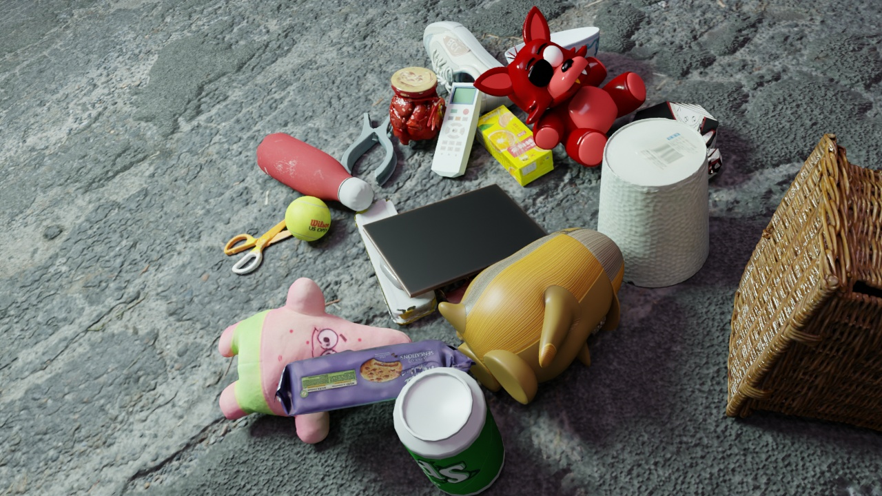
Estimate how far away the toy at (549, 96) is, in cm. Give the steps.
Edges: (479, 76), (600, 162)
Actual size parallel to the image plane ≈ 20.3 cm
Size in the image = √((600 − 479)² + (162 − 76)²) = 148 px
Focal length ≈ 630 px
Distance from the camera = focal length × actual size ÷ size in the image = 630 × 20.3 ÷ 148 = 86.4 cm
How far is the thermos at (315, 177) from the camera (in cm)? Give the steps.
Edges: (258, 145), (372, 202)
Actual size parallel to the image plane ≈ 19.4 cm
Size in the image = √((372 − 258)² + (202 − 145)²) = 127 px
Distance from the camera = focal length × actual size ÷ size in the image = 630 × 19.4 ÷ 127 = 96.2 cm
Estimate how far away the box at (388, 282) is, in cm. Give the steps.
Edges: (368, 208), (419, 319)
Actual size parallel to the image plane ≈ 16.6 cm
Size in the image = √((419 − 368)² + (319 − 208)²) = 122 px
Distance from the camera = focal length × actual size ÷ size in the image = 630 × 16.6 ÷ 122 = 85.7 cm
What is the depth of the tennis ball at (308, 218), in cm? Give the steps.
Edges: (284, 219), (331, 218)
Actual size parallel to the image plane ≈ 6.8 cm
Size in the image = √((331 − 284)² + (219 − 218)²) = 47 px
Distance from the camera = focal length × actual size ÷ size in the image = 630 × 6.8 ÷ 47 = 91.1 cm
